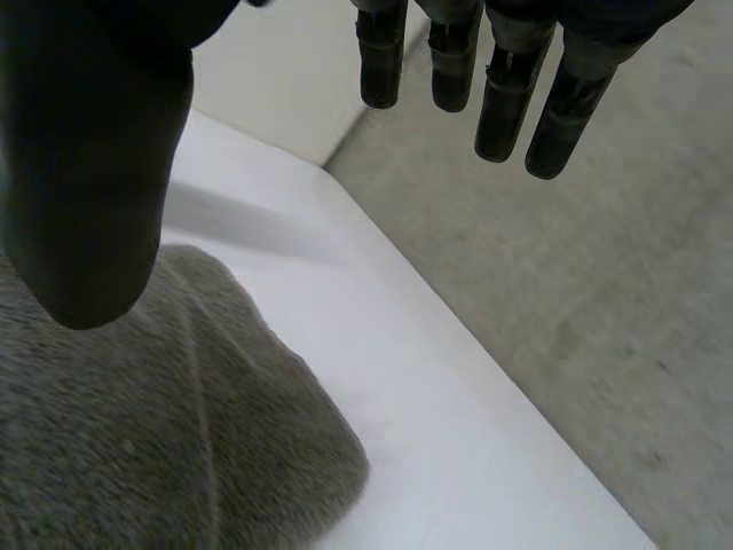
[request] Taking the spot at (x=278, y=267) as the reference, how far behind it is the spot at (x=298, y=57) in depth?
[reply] ~29.1 centimeters.
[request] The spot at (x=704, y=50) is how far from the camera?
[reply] ~60.4 centimeters.
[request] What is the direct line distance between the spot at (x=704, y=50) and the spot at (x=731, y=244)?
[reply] ~26.8 centimeters.
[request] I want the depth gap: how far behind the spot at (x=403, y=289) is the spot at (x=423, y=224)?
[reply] ~13.5 centimeters.
